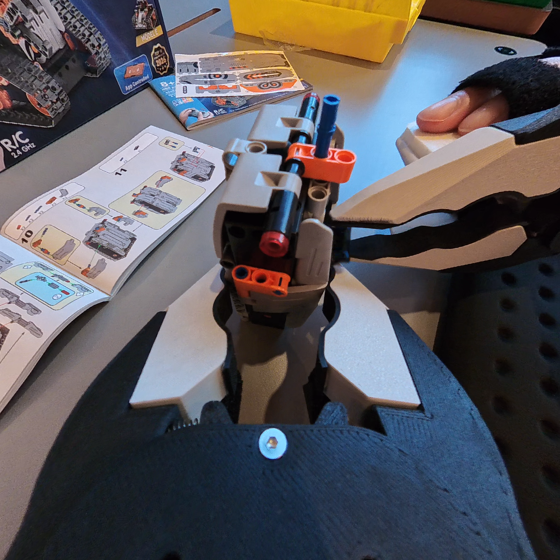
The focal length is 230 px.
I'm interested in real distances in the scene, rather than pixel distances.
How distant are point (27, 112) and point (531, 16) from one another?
0.823 m

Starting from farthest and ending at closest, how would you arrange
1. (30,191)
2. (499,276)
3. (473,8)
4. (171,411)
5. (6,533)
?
(473,8), (30,191), (499,276), (6,533), (171,411)

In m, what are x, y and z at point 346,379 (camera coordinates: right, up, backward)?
(0.019, -0.028, -0.067)

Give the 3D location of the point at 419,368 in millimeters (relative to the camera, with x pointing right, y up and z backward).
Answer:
(41, -26, -70)

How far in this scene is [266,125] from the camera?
0.088 meters

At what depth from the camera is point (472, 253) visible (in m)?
0.124

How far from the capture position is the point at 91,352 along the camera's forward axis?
0.509 feet

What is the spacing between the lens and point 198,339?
0.080 metres

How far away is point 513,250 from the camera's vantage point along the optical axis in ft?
0.416

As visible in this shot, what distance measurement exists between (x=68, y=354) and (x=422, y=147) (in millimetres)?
237

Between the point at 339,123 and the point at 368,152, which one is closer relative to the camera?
the point at 368,152

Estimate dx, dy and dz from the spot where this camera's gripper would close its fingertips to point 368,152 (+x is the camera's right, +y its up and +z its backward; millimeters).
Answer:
(99, 128, -109)

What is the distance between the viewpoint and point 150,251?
7.46 inches

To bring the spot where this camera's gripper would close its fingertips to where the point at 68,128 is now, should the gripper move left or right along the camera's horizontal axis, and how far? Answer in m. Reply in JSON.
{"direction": "left", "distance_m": 0.236}

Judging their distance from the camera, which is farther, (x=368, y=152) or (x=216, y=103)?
(x=216, y=103)

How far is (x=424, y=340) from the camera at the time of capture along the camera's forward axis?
0.163 metres

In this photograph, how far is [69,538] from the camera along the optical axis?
0.039m

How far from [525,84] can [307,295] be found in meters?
0.114

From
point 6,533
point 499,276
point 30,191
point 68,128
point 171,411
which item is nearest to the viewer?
point 171,411

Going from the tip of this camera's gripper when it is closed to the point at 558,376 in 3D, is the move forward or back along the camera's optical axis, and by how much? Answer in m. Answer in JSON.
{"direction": "back", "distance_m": 0.019}

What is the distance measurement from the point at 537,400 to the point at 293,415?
13.3 cm

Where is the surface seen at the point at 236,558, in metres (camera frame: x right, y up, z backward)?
(-0.007, -0.044, -0.037)

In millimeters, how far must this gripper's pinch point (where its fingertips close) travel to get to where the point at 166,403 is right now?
106

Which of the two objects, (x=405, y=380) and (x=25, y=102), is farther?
(x=25, y=102)

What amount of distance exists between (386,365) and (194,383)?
5.6 cm

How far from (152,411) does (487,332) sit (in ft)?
0.602

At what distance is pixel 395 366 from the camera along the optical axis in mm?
70
